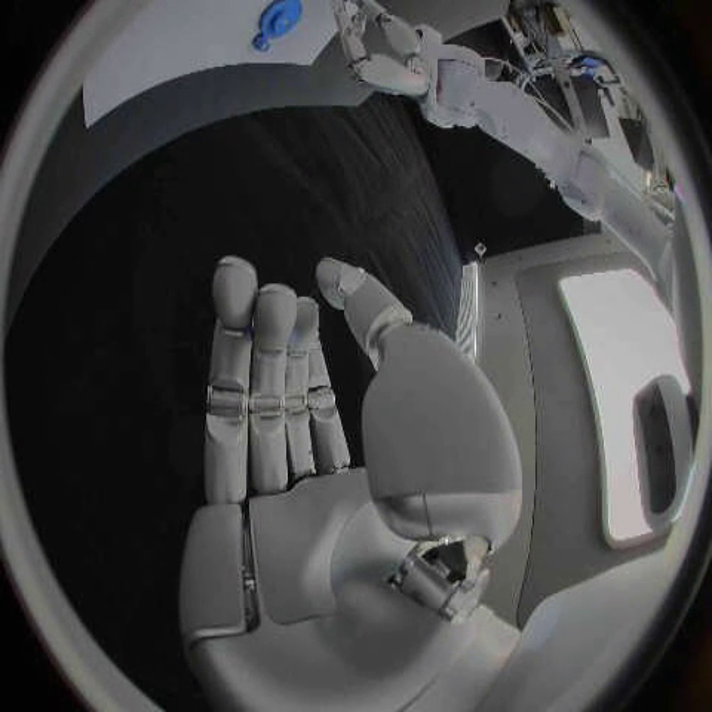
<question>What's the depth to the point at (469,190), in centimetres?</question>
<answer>225 centimetres</answer>
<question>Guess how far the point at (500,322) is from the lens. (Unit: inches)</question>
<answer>75 inches</answer>
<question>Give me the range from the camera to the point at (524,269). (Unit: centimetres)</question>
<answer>207 centimetres</answer>
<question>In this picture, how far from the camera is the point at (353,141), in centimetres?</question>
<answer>89 centimetres</answer>
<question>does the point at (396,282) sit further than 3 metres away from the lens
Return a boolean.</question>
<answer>false</answer>
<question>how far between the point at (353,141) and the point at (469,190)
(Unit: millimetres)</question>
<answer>2416 millimetres</answer>
